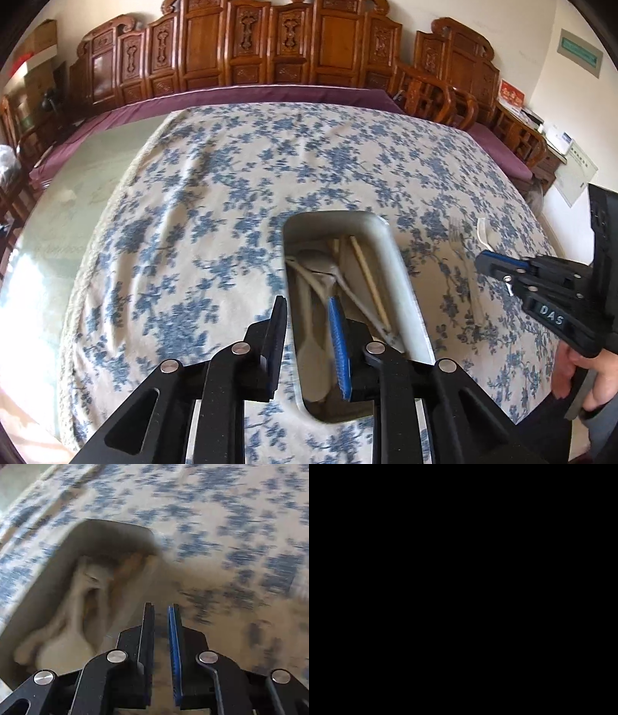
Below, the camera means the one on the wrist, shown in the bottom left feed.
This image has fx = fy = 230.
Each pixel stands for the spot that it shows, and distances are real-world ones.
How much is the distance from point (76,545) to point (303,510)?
about 322 mm
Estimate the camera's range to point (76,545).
about 276 mm
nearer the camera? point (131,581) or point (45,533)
point (131,581)
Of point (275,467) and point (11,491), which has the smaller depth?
point (275,467)
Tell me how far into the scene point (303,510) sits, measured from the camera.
about 279 mm
